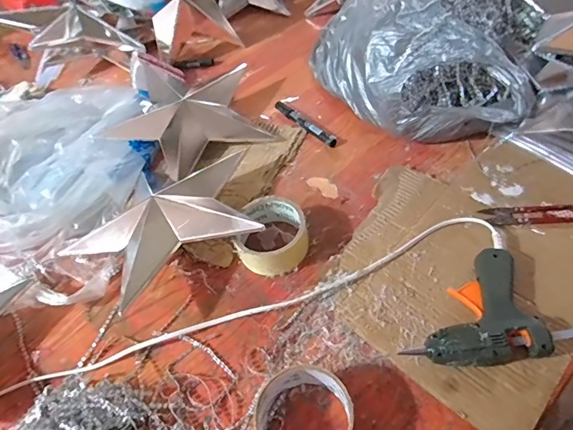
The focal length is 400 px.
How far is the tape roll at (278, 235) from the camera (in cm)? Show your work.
Opposite edges: (270, 195), (270, 277)
Physical span parallel to the image plane ≈ 9.6 cm
Span in pixels = 277 - 195 = 82 px
Distance = focal length × physical span / span in pixels = 400 × 9.6 / 82 = 46.8 cm
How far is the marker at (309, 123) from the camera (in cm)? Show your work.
Opposite edges: (275, 103), (336, 144)
Physical span parallel to the image plane ≈ 11.3 cm
Span in pixels = √((336 - 275)² + (144 - 103)²) = 73 px
Distance = focal length × physical span / span in pixels = 400 × 11.3 / 73 = 61.9 cm
